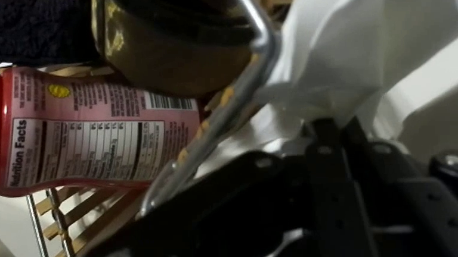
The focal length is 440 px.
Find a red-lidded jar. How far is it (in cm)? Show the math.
Pixel: (54, 131)
Edge pixels: (74, 185), (80, 78)
Span in the image = sqrt((80 - 74)^2 + (185 - 78)^2) = 107 px
Actual span: about 5.9 cm
Distance = focal length * actual span / span in the image = 440 * 5.9 / 107 = 24.3 cm
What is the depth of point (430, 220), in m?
0.090
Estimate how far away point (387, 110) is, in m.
0.196
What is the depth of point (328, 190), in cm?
10.0
